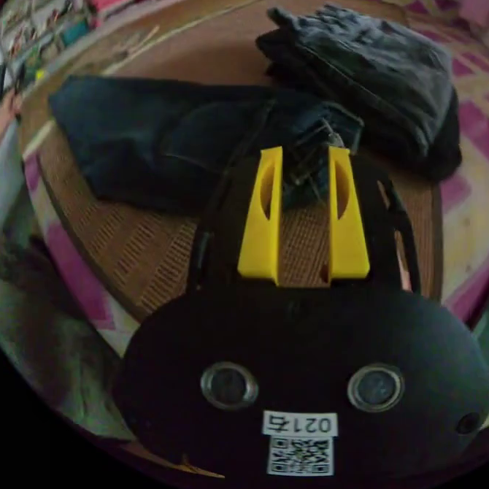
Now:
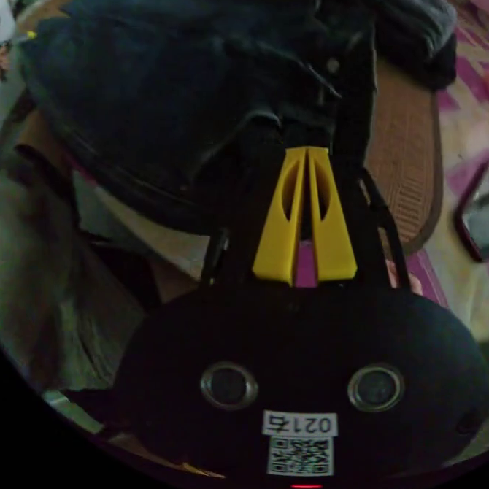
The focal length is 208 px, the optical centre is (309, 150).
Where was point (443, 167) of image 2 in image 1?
[446, 292]
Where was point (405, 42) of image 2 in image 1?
[391, 137]
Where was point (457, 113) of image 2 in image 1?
[467, 200]
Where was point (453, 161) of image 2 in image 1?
[460, 280]
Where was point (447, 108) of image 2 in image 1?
[454, 200]
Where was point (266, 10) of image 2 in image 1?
[222, 126]
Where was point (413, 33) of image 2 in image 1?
[400, 123]
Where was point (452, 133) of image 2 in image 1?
[461, 237]
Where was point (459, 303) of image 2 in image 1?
hidden
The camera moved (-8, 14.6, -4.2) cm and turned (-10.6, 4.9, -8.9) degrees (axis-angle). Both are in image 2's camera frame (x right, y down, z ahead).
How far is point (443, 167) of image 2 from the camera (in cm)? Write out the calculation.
Same point in image 1: (446, 292)
Lens distortion: too large to triangulate
Estimated depth ≈ 29.5 cm
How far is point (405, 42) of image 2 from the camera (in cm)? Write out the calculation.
Same point in image 1: (391, 137)
Lens distortion: too large to triangulate
Estimated depth ≈ 33.9 cm
